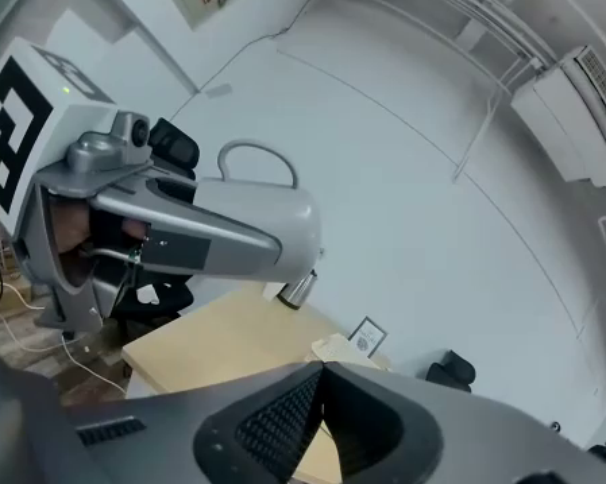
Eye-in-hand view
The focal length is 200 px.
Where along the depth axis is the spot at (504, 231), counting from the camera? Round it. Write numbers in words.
one hundred fourteen centimetres

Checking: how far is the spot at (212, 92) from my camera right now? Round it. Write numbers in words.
one hundred thirty-two centimetres

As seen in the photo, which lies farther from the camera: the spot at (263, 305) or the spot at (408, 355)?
the spot at (408, 355)

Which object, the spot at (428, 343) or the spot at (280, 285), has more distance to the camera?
the spot at (428, 343)

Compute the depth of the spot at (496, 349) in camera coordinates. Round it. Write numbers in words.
one hundred ten centimetres

